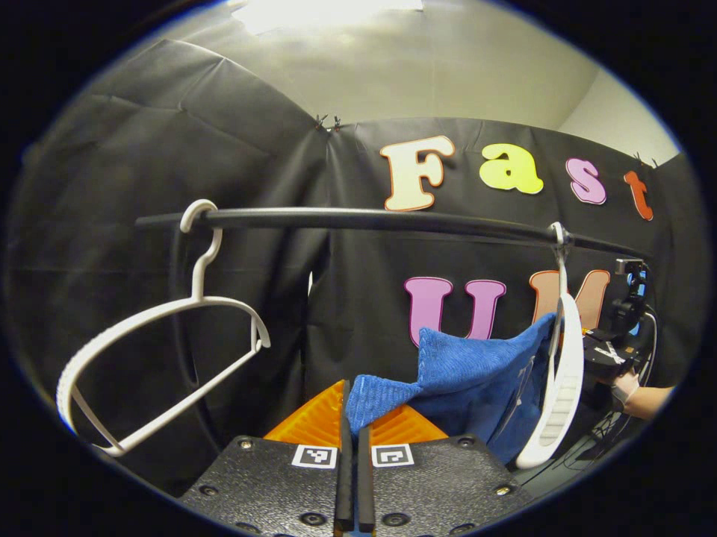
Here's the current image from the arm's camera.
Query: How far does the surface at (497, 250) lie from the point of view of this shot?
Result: About 24 inches.
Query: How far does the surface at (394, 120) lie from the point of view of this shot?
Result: About 32 inches.
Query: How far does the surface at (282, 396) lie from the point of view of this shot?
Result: About 26 inches.
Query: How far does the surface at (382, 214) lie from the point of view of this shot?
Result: About 7 inches.
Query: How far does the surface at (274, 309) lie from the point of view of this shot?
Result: About 25 inches.
